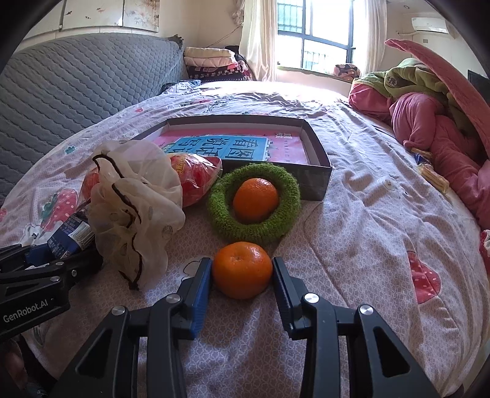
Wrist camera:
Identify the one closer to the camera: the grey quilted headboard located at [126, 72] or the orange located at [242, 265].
The orange.
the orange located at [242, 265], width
~3.6 cm.
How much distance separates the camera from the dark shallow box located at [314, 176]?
~17.0 cm.
